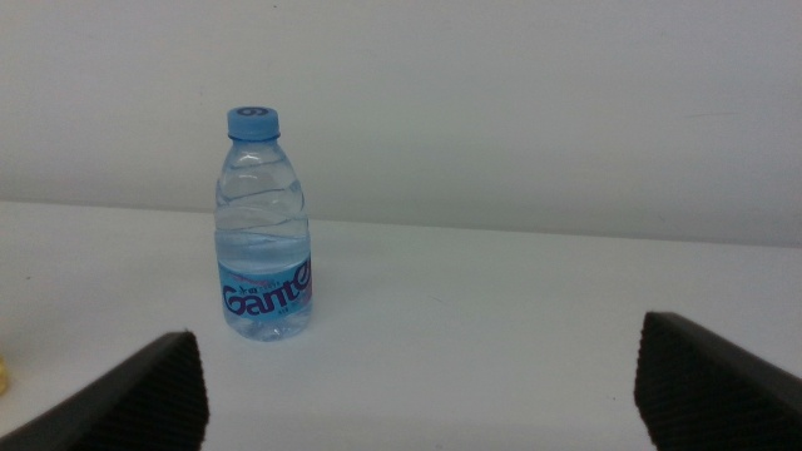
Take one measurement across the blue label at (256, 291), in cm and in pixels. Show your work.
Physical size: about 6.5 cm
Edges: (222, 293), (311, 288)
Apparent size = sqrt((311 - 222)^2 + (293 - 288)^2) = 89 px
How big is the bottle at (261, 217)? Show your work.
Physical size: about 17.1 cm
Edges: (257, 106), (266, 340)
Apparent size = sqrt((266 - 257)^2 + (340 - 106)^2) = 234 px
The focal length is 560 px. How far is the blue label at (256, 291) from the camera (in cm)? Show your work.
Distance from the camera = focal length * physical size / apparent size = 560 * 6.5 / 89 = 40.9 cm
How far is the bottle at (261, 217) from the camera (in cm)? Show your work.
Distance from the camera = focal length * physical size / apparent size = 560 * 17.1 / 234 = 40.9 cm
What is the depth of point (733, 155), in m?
0.613
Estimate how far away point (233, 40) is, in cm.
57.9
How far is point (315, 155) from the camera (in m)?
0.630
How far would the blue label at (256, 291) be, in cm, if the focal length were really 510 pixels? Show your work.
Distance from the camera = focal length * physical size / apparent size = 510 * 6.5 / 89 = 37.2 cm
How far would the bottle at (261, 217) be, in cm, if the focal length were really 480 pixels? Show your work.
Distance from the camera = focal length * physical size / apparent size = 480 * 17.1 / 234 = 35.1 cm
